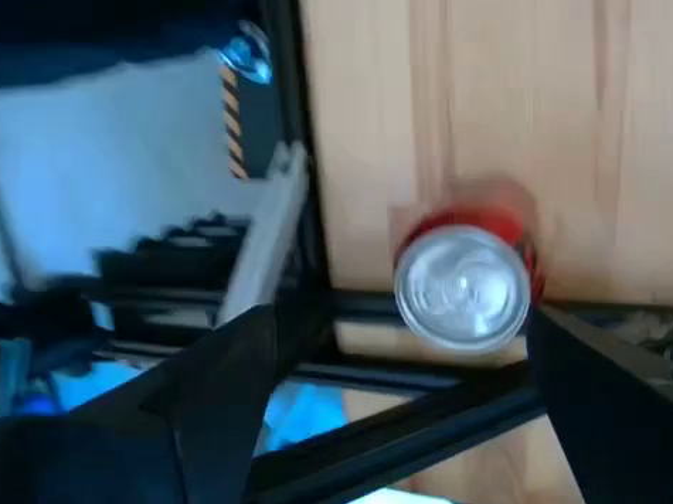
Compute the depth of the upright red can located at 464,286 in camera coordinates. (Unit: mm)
Maybe 184 millimeters.
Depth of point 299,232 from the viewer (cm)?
The camera is 34.4 centimeters from point 299,232.
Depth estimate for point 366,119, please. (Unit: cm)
It's 30.6 centimeters away.
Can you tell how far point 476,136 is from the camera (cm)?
Roughly 28.1 centimeters from the viewpoint.
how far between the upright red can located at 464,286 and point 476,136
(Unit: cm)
It's about 13.4 centimeters.
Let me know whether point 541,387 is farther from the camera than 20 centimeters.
No
